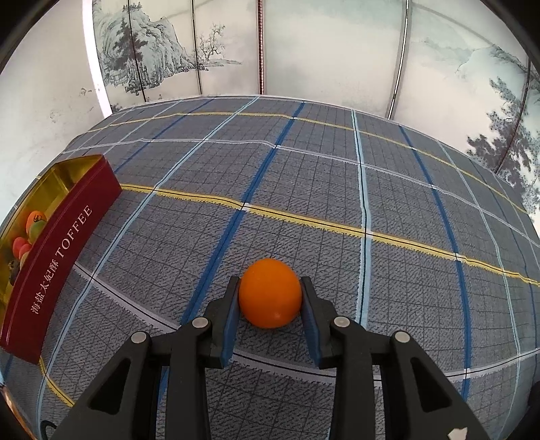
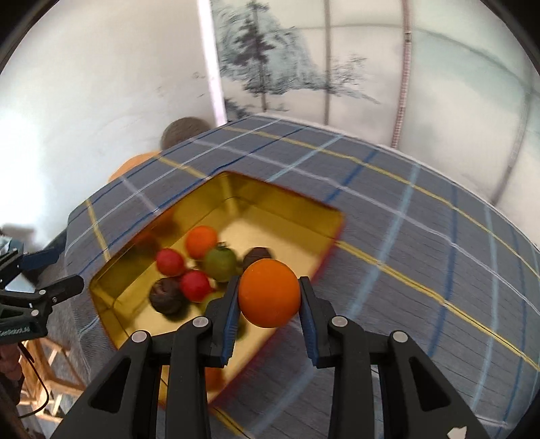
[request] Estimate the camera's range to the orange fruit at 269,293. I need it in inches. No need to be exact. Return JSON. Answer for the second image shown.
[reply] {"value_in": 4}
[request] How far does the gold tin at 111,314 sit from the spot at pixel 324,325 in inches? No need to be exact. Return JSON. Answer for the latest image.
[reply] {"value_in": 9}
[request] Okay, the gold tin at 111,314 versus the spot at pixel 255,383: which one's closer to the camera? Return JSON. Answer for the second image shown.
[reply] {"value": "spot at pixel 255,383"}
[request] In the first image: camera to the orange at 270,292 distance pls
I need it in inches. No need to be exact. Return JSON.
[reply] {"value_in": 4}
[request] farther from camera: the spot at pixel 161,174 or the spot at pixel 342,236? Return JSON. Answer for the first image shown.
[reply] {"value": "spot at pixel 161,174"}
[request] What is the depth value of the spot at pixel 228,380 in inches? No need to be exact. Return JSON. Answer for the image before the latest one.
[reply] {"value_in": 4}
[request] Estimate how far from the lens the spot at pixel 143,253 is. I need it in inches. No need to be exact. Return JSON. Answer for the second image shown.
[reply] {"value_in": 8}
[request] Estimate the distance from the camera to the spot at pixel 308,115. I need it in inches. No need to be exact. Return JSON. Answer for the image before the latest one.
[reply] {"value_in": 12}
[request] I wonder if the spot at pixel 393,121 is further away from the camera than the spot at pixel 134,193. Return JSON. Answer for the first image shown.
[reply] {"value": true}
